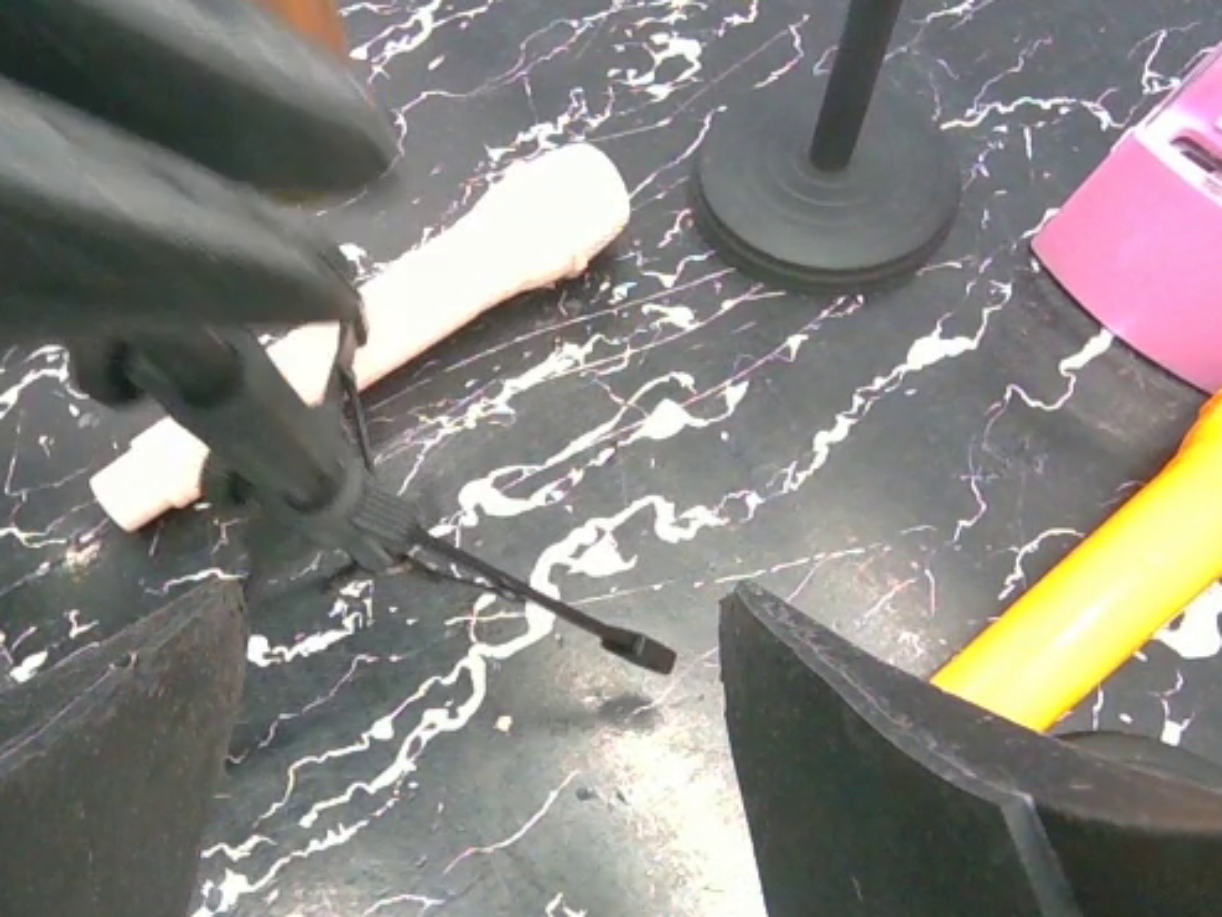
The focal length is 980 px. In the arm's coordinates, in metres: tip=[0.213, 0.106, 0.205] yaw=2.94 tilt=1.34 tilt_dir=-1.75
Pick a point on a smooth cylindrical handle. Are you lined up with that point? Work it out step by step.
Smooth cylindrical handle: at (1210, 506)
Where the gripper would land if it went straight down: (531, 803)
Gap right in the image ≈ 0.217 m
Gap up in the image ≈ 0.081 m
Image right, in the arm's axes = (cos(yaw), sin(yaw)) = (cos(2.94), sin(2.94)) = (-0.980, 0.200)
Image up, in the arm's axes = (-sin(yaw), cos(yaw)) = (-0.200, -0.980)
Move = gap right * image right + gap up * image up = 0.217 * (-0.980, 0.200) + 0.081 * (-0.200, -0.980) = (-0.229, -0.036) m
Goal = tip + move = (0.213, 0.106) + (-0.229, -0.036) = (-0.016, 0.070) m
Distance to move = sqrt((-0.229)^2 + (-0.036)^2) = 0.232 m
Lined up (within 0.02 m)? 0.232 >= 0.02, so no
